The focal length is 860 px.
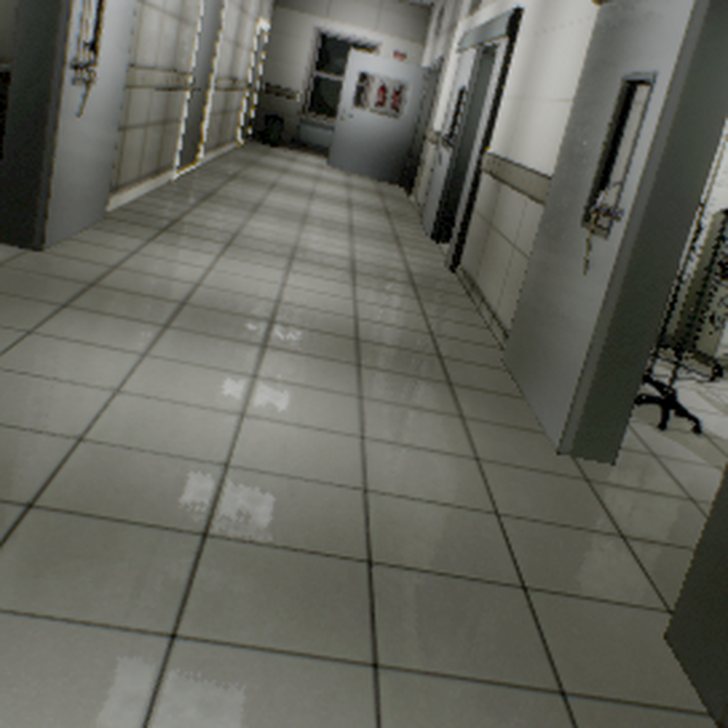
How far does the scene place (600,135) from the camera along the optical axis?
13.7 ft

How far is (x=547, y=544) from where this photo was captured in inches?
118

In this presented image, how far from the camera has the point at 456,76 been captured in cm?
1031

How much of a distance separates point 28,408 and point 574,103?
3332 millimetres

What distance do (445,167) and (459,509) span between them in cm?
707

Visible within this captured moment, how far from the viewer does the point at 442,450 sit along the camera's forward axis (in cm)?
364

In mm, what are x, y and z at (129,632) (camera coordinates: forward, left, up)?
(2103, 549, -643)

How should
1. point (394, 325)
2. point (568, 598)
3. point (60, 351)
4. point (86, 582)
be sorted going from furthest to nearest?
point (394, 325)
point (60, 351)
point (568, 598)
point (86, 582)

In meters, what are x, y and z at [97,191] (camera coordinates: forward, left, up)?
(6.27, 1.87, 1.23)

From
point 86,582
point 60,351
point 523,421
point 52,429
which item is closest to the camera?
point 86,582

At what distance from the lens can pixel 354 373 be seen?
4.40m

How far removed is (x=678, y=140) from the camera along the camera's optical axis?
11.5ft

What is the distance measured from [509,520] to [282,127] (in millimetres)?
15272

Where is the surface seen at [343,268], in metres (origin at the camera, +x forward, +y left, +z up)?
(6.95, 0.13, 0.77)

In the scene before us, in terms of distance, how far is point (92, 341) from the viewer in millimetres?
4011

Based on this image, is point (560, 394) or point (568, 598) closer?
point (568, 598)

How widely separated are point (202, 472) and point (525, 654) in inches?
49.7

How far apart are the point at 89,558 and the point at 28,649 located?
0.40 m

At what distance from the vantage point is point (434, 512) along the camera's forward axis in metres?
3.06

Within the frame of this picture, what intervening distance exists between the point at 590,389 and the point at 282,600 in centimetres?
200

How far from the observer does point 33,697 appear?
185 cm

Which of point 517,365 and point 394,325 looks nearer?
point 517,365

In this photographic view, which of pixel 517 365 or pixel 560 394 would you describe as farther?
pixel 517 365
